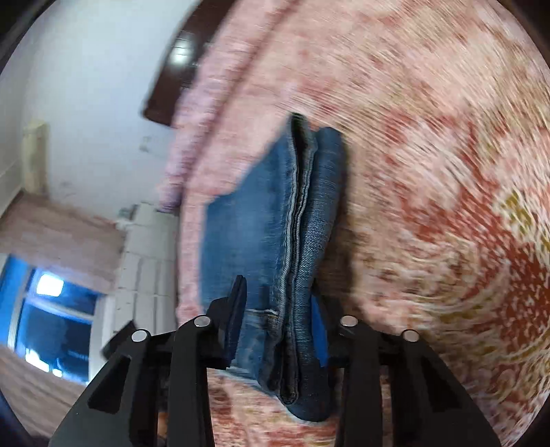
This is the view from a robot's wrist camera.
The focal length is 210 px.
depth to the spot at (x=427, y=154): 0.097 m
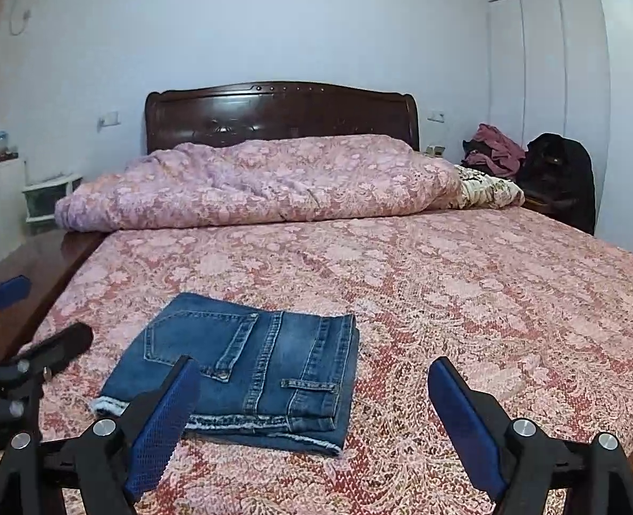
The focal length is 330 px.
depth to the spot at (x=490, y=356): 0.382 m
